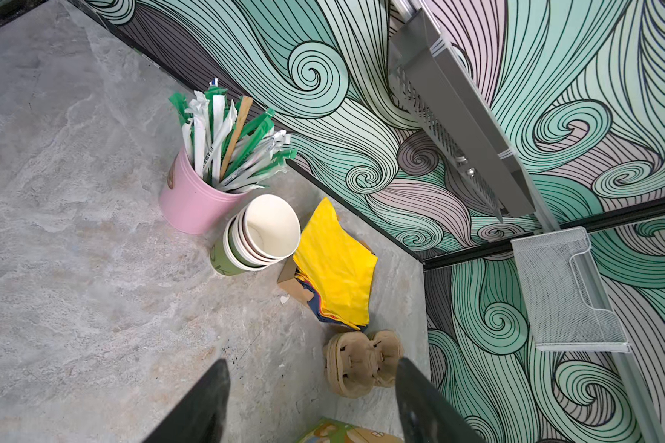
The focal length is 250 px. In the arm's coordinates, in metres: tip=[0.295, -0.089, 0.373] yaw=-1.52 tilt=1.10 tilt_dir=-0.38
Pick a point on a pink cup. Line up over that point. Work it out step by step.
Pink cup: at (193, 205)
Where the gripper would land: (143, 363)
Error right in the image ≈ -0.002 m
Error up in the image ≈ 0.188 m
Image right, in the arm's axes = (cos(yaw), sin(yaw)) = (cos(-1.52), sin(-1.52)) = (0.051, -0.999)
Image up, in the arm's axes = (-sin(yaw), cos(yaw)) = (0.999, 0.051)
Move = error right · image right + error up · image up = -0.002 · (0.051, -0.999) + 0.188 · (0.999, 0.051) = (0.188, 0.012) m
Target = tip + move = (0.295, -0.089) + (0.188, 0.012) = (0.483, -0.077) m
Distance to move = √(0.188² + 0.012²) = 0.188 m
Already lined up (within 0.02 m)? 0.188 ≥ 0.02, so no
